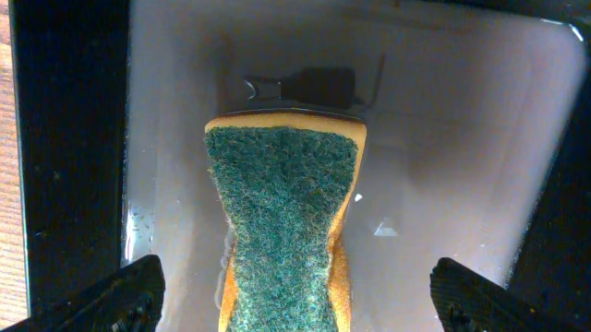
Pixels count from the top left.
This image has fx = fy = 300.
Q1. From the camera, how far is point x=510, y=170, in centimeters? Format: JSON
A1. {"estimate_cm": 12.1}

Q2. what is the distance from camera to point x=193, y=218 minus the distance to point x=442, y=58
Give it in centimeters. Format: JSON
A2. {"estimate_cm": 2.0}

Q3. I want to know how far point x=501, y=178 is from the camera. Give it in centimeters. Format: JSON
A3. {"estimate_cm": 12.2}

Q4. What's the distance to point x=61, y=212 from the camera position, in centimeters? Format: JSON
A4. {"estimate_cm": 10.2}

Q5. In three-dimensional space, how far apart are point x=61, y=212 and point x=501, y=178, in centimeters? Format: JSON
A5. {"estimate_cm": 16.7}

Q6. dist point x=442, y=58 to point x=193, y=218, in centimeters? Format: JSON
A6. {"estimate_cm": 12.2}

